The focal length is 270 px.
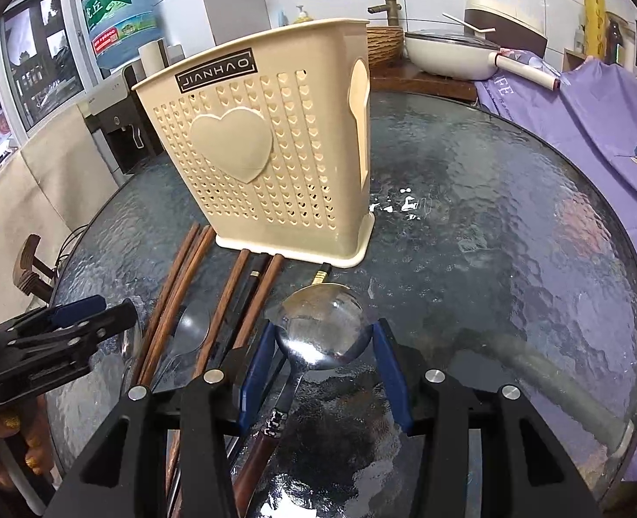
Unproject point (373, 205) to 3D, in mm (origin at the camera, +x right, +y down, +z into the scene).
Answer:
(50, -48, 236)

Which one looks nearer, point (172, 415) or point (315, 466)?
point (172, 415)

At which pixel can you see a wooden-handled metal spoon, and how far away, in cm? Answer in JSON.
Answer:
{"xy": [323, 327], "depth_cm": 11.3}

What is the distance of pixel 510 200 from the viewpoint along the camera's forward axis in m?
0.21

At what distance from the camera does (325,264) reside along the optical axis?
194mm

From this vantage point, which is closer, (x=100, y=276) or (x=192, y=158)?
(x=192, y=158)

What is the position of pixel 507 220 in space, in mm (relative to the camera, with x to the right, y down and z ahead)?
(171, -34, 199)

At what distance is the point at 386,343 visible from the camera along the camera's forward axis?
0.09 metres

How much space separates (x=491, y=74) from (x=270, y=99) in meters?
0.72

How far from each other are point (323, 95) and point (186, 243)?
0.631ft

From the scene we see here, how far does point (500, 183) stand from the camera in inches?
9.18

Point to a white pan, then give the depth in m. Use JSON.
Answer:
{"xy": [449, 53], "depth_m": 0.455}

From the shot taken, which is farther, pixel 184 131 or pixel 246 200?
pixel 246 200

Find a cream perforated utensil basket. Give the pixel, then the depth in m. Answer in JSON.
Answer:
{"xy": [271, 166], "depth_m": 0.143}

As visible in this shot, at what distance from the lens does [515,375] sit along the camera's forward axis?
0.12 meters

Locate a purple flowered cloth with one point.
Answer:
(584,119)

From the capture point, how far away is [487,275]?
0.17 metres

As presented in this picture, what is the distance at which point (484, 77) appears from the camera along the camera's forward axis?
0.48 m

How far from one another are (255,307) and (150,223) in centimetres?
21.3

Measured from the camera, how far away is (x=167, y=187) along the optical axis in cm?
33.8

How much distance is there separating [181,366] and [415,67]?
2.966ft
